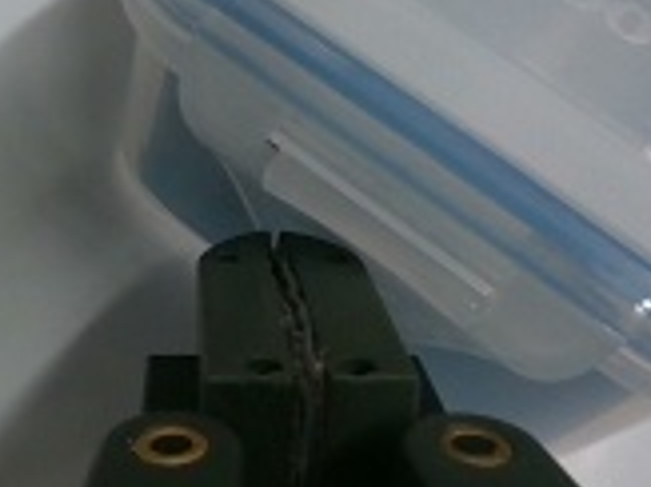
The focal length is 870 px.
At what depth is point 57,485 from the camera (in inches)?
4.17

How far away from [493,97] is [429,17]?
0.50 inches

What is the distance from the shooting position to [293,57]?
8.7 cm

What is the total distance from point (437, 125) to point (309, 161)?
0.048ft

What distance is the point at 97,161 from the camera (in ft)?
0.43

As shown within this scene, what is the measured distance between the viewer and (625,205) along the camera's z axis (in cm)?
8.9

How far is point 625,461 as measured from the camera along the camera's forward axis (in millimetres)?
134

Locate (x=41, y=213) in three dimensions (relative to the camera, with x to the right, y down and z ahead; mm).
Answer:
(-42, -4, 124)

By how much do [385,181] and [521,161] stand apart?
0.01 metres

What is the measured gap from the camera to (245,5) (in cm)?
8.8

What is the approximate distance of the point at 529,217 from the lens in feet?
0.28

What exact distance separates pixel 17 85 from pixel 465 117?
3.09 inches

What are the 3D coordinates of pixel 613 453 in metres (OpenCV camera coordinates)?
(0.042, 0.031, 0.134)

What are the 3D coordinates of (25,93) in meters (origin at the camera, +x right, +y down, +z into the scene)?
(-0.048, -0.024, 0.134)

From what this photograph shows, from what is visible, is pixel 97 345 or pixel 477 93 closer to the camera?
pixel 477 93

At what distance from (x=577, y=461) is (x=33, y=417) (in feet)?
0.25

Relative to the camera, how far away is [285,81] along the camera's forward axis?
0.09 m

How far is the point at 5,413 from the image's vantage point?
10.8cm
